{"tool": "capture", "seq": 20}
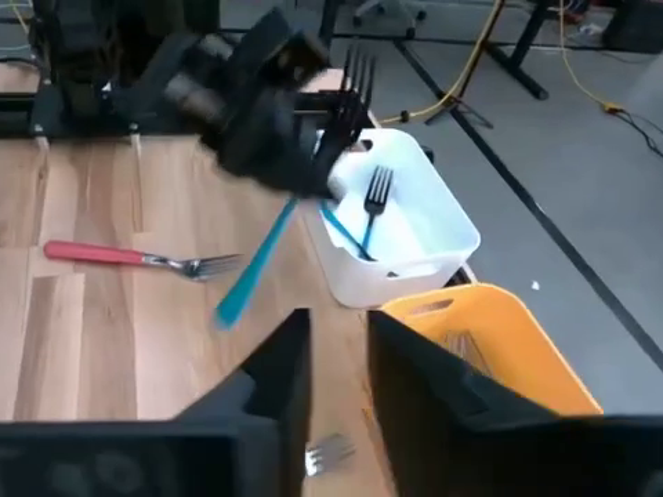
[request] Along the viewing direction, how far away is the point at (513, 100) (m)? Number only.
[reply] 2.8
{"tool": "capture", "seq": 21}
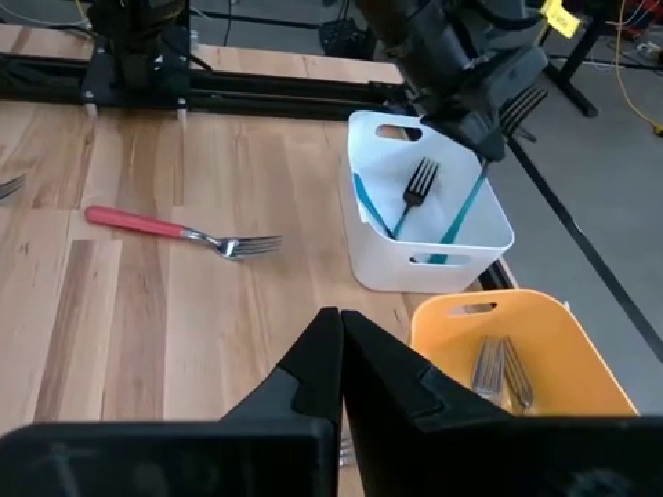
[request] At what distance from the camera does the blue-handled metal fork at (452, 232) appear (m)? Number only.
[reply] 0.5
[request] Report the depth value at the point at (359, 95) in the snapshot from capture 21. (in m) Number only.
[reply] 0.7
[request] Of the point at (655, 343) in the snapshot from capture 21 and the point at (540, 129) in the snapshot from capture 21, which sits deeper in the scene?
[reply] point at (540, 129) in the snapshot from capture 21
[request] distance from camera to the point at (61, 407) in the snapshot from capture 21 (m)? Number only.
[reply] 0.3
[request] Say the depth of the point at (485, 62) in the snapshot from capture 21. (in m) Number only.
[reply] 0.4
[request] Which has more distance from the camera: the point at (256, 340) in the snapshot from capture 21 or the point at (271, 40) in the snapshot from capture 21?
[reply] point at (271, 40) in the snapshot from capture 21
